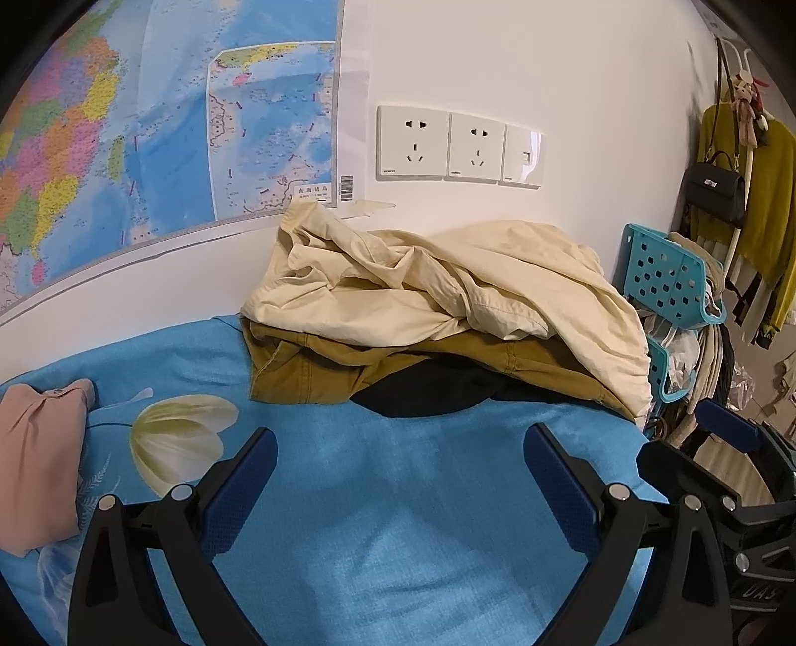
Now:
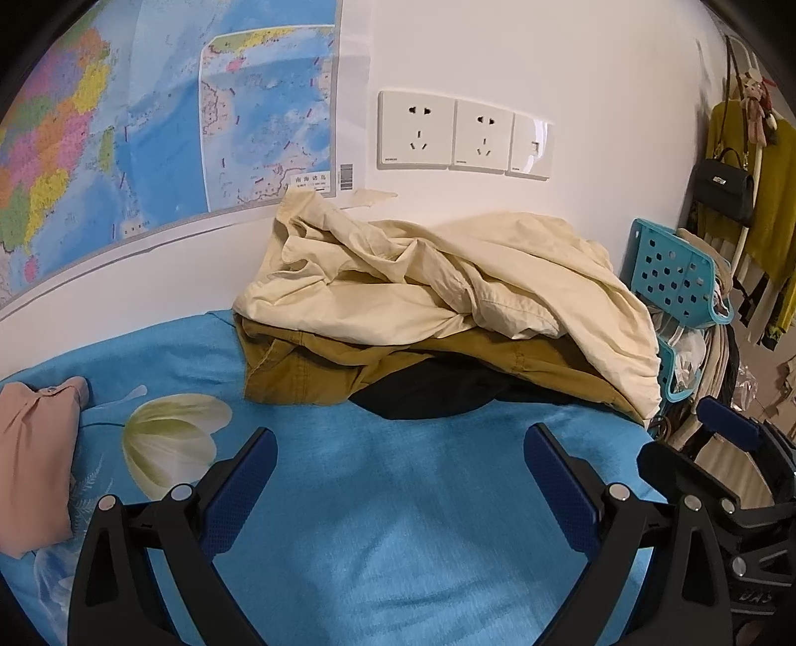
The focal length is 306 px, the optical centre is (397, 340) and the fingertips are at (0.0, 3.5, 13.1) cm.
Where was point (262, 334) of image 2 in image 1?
[269, 336]
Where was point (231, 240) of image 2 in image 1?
[237, 247]
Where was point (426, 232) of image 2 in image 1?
[423, 240]
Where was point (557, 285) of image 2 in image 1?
[547, 288]
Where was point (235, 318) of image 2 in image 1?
[242, 322]
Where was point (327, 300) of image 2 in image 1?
[330, 304]
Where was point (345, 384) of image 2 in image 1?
[347, 384]
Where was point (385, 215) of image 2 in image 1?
[383, 225]
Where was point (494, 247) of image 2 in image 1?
[487, 253]
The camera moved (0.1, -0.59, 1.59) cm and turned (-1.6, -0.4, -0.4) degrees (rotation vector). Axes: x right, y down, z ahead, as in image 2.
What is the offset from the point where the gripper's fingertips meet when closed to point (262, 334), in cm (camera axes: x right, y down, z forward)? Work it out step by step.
Same point in image 1: (269, 336)
Lens distortion: small
With the camera's turn undone = (269, 336) rotated by (1.6, 0.4, 0.4) degrees = (271, 327)
Disparity in x = 271 - 262 = 9 px, too small to triangulate
Depth by eye ~ 23.0 cm
Right of the camera ~ -10.9 cm
Down from the camera ~ -0.5 cm
Offset = (right, down, depth) - fingertips = (-10.9, -0.5, 23.0) - (0.0, 3.5, 13.1) = (-10.9, -4.0, 9.9) cm
Between the fingers? no
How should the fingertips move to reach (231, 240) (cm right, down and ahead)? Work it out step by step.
Same point in image 1: (237, 247)
Lens distortion: too large to triangulate
Depth by eye ~ 27.4 cm
Right of the camera ~ -17.4 cm
Down from the camera ~ -10.5 cm
Offset = (right, down, depth) - fingertips = (-17.4, -10.5, 27.4) - (0.0, 3.5, 13.1) = (-17.4, -14.0, 14.3) cm
Between the fingers? no
